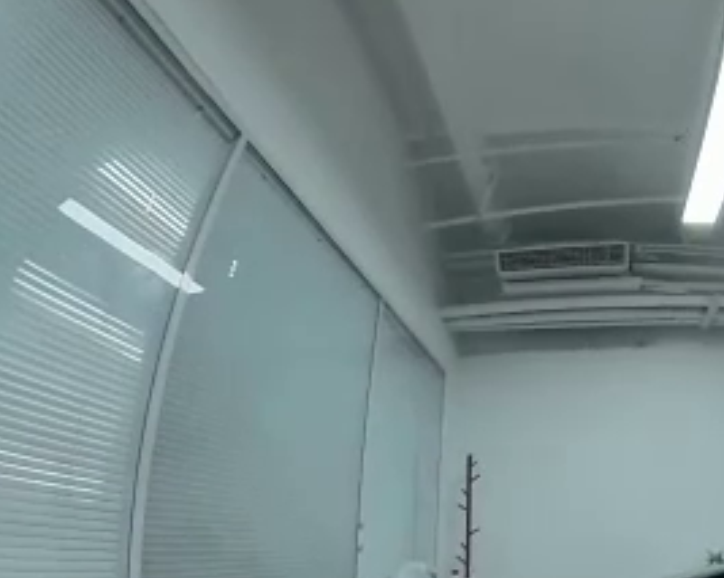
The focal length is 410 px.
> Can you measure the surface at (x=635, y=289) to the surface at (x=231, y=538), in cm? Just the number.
278.7
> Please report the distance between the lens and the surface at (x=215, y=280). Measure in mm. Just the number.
1374
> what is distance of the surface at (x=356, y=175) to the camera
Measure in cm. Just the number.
225.5
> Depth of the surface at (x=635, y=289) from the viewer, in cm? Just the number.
248.9
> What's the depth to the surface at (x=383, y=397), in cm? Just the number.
219.1
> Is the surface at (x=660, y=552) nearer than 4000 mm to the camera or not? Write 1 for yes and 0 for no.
1
